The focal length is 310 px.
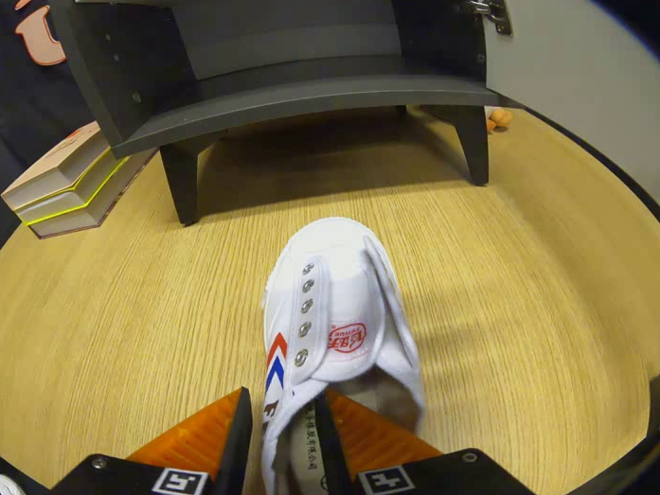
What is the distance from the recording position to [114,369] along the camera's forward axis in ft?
0.598

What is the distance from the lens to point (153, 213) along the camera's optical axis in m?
0.324

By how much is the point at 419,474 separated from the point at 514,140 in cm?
47.7

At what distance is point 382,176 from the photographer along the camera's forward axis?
316 mm

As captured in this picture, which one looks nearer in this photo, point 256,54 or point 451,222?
point 451,222

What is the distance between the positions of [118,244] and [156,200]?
0.086 metres

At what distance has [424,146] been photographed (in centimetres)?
35.8

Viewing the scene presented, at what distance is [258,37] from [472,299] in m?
0.490

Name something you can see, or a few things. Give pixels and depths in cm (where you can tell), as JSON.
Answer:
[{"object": "dark grey shoe cabinet", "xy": [276, 95], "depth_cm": 23.7}, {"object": "white canvas shoe", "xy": [338, 312]}, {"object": "wooden floor", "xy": [97, 322], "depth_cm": 21.7}, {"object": "metal hinge", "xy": [492, 9]}]

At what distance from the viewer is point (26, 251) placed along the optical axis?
0.324 m

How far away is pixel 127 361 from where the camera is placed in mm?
188

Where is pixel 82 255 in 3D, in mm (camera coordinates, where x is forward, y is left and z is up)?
(290, 297, -5)

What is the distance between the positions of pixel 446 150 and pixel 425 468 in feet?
1.214

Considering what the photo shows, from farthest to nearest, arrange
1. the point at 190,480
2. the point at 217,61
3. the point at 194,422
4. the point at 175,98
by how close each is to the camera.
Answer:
the point at 217,61, the point at 175,98, the point at 194,422, the point at 190,480

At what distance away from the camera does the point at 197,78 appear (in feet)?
1.291

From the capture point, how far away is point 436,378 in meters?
0.167

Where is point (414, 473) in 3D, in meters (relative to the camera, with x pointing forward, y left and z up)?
(0.063, -0.028, -0.072)

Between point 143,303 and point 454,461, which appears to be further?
point 143,303
